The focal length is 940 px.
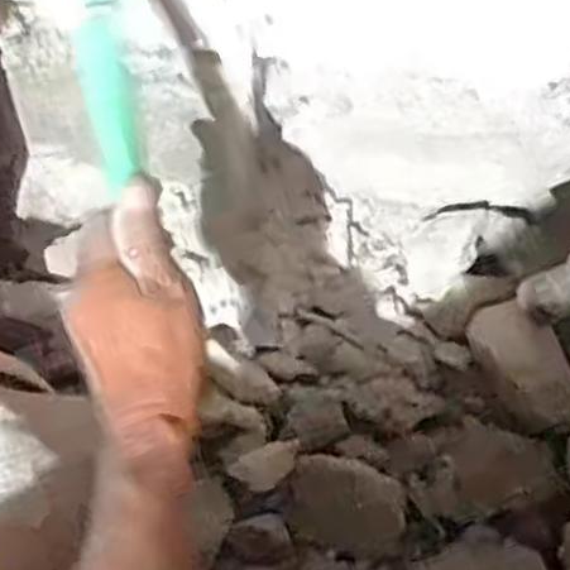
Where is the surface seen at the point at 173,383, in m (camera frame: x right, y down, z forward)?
(-0.054, 0.047, 0.462)

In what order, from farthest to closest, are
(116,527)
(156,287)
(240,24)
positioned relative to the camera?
(240,24), (156,287), (116,527)

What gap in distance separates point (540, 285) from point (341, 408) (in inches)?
7.42

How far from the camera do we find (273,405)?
0.656m

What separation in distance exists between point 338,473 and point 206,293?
16.4cm

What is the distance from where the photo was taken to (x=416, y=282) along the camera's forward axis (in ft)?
2.332

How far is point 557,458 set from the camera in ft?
2.183

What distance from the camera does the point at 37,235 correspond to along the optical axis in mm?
756

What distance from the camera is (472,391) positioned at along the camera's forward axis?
68.4 centimetres

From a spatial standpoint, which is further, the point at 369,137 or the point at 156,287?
the point at 369,137

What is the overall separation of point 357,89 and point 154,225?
0.650 feet

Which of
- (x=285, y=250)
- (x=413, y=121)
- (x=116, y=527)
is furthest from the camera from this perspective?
(x=285, y=250)

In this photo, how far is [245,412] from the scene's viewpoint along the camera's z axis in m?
0.652

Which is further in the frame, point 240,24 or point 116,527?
point 240,24

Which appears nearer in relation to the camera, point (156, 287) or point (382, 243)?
point (156, 287)

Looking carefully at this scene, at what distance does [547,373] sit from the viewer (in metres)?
0.672

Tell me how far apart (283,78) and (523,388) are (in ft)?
0.900

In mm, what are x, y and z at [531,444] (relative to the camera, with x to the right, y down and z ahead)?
(171, 109, 670)

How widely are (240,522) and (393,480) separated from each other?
10.6cm

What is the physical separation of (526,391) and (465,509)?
92 mm

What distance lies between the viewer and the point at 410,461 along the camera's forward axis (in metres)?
0.668

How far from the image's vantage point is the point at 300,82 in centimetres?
62.5

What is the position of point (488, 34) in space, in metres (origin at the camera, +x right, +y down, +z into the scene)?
(0.123, -0.151, 0.556)
